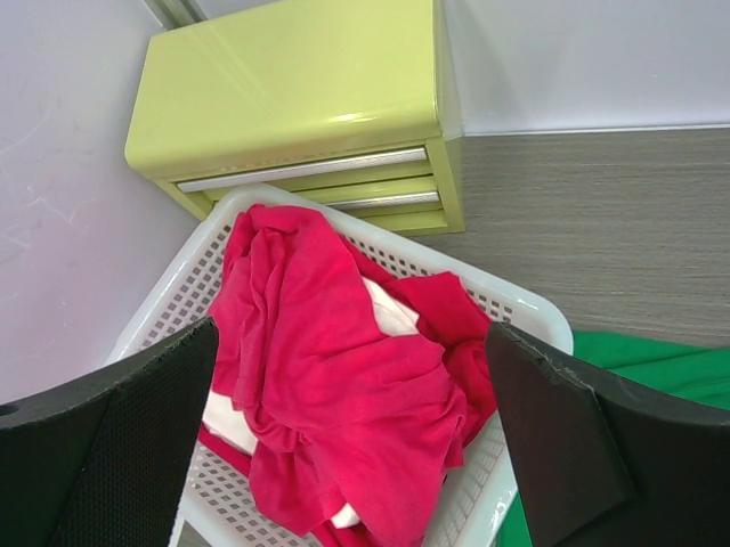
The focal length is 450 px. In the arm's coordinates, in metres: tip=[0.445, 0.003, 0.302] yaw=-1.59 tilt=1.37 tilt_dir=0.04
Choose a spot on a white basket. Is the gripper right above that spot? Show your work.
White basket: pixel (480, 490)
Spot straight below the gripper: (443, 425)
Gap right in the picture ~ 0.022 m
Gap up in the picture ~ -0.043 m
Picture right, in the arm's axes = (cos(yaw), sin(yaw)) = (cos(-1.59), sin(-1.59)) = (-0.019, -1.000)
Picture up, in the arm's axes = (-sin(yaw), cos(yaw)) = (1.000, -0.019)
Move = gap right * picture right + gap up * picture up = 0.022 * (-0.019, -1.000) + (-0.043) * (1.000, -0.019) = (-0.043, -0.021) m
Goal = tip + move = (0.445, 0.003) + (-0.043, -0.021) = (0.402, -0.018) m
Distance to move = sqrt((-0.043)**2 + (-0.021)**2) = 0.048 m
Lined up (within 0.02 m)? 0.048 >= 0.02, so no
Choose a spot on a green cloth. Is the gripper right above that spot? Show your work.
Green cloth: pixel (690, 373)
Spot straight below the gripper: (443, 425)
Gap right in the picture ~ 0.188 m
Gap up in the picture ~ 0.040 m
Picture right, in the arm's axes = (cos(yaw), sin(yaw)) = (cos(-1.59), sin(-1.59)) = (-0.019, -1.000)
Picture up, in the arm's axes = (-sin(yaw), cos(yaw)) = (1.000, -0.019)
Move = gap right * picture right + gap up * picture up = 0.188 * (-0.019, -1.000) + 0.040 * (1.000, -0.019) = (0.036, -0.189) m
Goal = tip + move = (0.445, 0.003) + (0.036, -0.189) = (0.481, -0.186) m
Distance to move = sqrt(0.036**2 + (-0.189)**2) = 0.192 m
Lined up (within 0.02 m)? 0.192 >= 0.02, so no
